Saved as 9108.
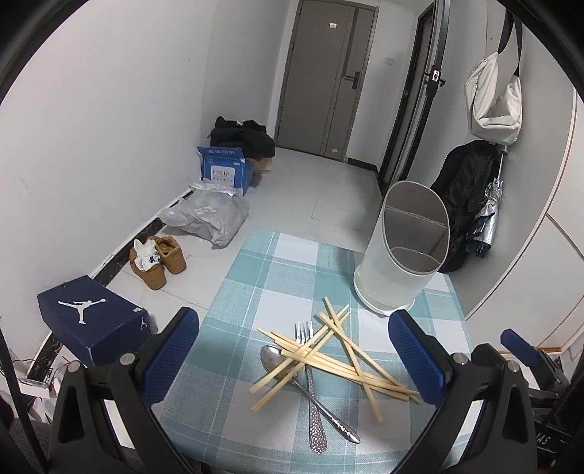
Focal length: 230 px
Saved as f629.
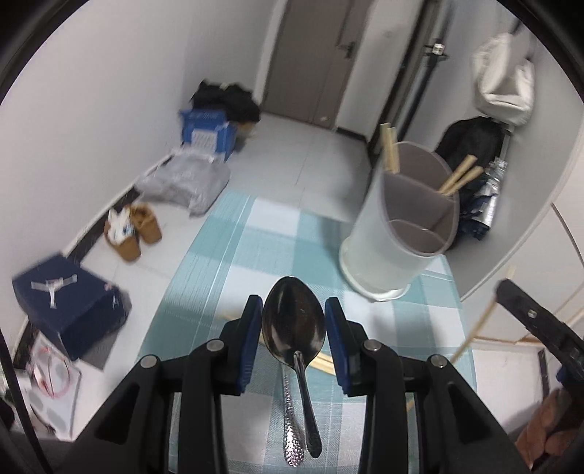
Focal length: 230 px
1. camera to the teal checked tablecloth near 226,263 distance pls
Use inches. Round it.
10 inches
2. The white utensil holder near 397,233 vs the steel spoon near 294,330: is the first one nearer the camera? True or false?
false
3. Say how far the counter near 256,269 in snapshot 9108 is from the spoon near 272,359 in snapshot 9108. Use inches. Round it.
6 inches
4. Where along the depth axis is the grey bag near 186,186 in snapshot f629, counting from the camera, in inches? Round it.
30 inches
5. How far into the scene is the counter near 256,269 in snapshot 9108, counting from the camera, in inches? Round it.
13 inches
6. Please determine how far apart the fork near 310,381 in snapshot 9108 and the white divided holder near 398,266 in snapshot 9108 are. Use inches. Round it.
7 inches
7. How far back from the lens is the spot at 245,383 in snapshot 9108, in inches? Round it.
8 inches
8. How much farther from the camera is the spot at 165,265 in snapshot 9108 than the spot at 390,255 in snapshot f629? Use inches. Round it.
22 inches
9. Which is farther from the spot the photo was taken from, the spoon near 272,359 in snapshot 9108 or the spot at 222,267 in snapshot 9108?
the spot at 222,267 in snapshot 9108
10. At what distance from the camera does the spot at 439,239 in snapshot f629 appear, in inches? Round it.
8 inches
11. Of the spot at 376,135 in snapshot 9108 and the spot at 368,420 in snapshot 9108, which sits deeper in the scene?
the spot at 376,135 in snapshot 9108
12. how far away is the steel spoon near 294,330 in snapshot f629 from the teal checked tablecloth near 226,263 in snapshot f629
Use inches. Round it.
7 inches
